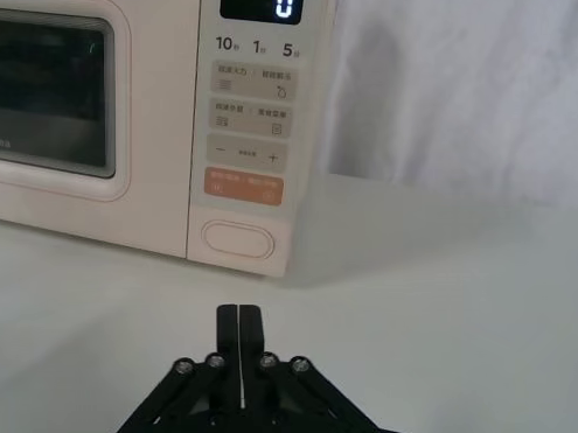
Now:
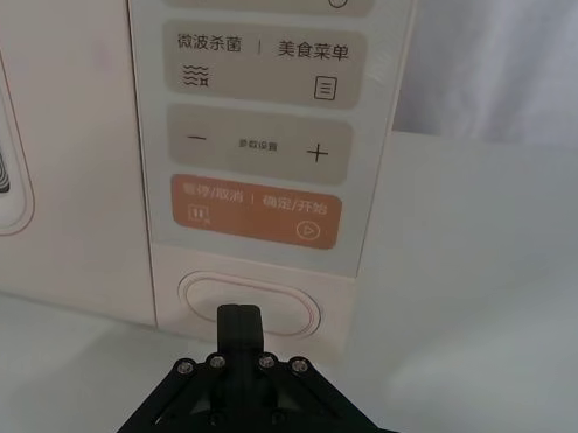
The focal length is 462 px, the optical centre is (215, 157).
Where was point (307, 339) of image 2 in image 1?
[267, 259]
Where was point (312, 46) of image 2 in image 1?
[271, 111]
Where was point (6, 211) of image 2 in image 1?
[111, 188]
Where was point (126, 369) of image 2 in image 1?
[168, 280]
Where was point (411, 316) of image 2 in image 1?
[328, 267]
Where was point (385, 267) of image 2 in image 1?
[317, 244]
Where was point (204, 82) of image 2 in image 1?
[226, 124]
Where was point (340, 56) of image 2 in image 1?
[283, 116]
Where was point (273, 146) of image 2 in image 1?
[254, 154]
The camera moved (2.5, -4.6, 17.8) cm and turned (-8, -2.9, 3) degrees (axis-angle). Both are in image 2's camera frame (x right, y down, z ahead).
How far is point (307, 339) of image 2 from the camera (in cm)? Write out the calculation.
Match in image 1: (267, 259)
Lens distortion: small
Corrected for the turn = (267, 259) rotated by (8, 2.9, -3) degrees = (293, 190)
Shift in y = 190 - 339 = -149 px
Pixels from centre = 190 - 157 = 33 px
Depth = (focal length · move down - pixels from centre · move ahead) / shift = (462 · (-4.6) - 33 · 17.8) / (-149) = (-2125.2 - 587.4) / (-149) = -2712.6 / (-149) = 18.2 cm
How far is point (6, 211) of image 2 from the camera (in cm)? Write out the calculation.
Match in image 1: (111, 188)
Lens distortion: small
Corrected for the turn = (111, 188) rotated by (8, 2.9, -3) degrees = (135, 128)
Shift in x = 135 - 6 = 129 px
Pixels from centre = 135 - 215 = -80 px
Depth = (focal length · move right - pixels from centre · move ahead) / shift = (462 · 2.5 - (-80) · 17.8) / 129 = (1155 - (-1424)) / 129 = 2579 / 129 = 20.0 cm
